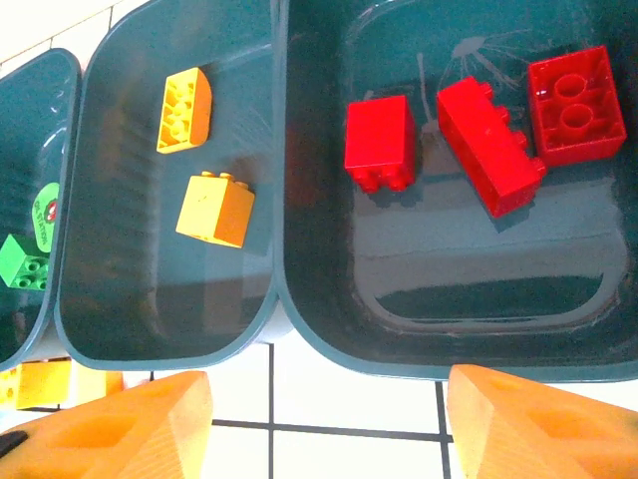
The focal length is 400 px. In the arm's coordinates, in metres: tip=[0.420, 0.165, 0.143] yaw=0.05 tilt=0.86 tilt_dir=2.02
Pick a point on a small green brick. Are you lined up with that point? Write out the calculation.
Small green brick: pixel (23, 261)
Where the gripper would land if lowered straight down: (394, 381)
Offset right in the image ≈ -0.309 m
Offset up in the image ≈ 0.092 m
Image right, in the arm's axes = (cos(yaw), sin(yaw)) = (cos(0.05), sin(0.05)) = (0.999, 0.050)
Image up, in the arm's axes = (-sin(yaw), cos(yaw)) = (-0.050, 0.999)
Move = offset right * image right + offset up * image up = -0.309 * (0.999, 0.050) + 0.092 * (-0.050, 0.999) = (-0.313, 0.076) m
Goal = tip + move = (0.420, 0.165) + (-0.313, 0.076) = (0.107, 0.241) m
Distance to move = sqrt((-0.313)^2 + 0.076^2) = 0.322 m
Lined up (within 0.02 m)? 0.322 >= 0.02, so no
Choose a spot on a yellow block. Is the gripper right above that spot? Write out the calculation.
Yellow block: pixel (186, 105)
Where the gripper would land if lowered straight down: (394, 381)
Offset right in the image ≈ -0.152 m
Offset up in the image ≈ 0.195 m
Image right, in the arm's axes = (cos(yaw), sin(yaw)) = (cos(0.05), sin(0.05)) = (0.999, 0.050)
Image up, in the arm's axes = (-sin(yaw), cos(yaw)) = (-0.050, 0.999)
Move = offset right * image right + offset up * image up = -0.152 * (0.999, 0.050) + 0.195 * (-0.050, 0.999) = (-0.162, 0.187) m
Goal = tip + move = (0.420, 0.165) + (-0.162, 0.187) = (0.258, 0.352) m
Distance to move = sqrt((-0.162)^2 + 0.187^2) = 0.247 m
Lined up (within 0.02 m)? 0.247 >= 0.02, so no
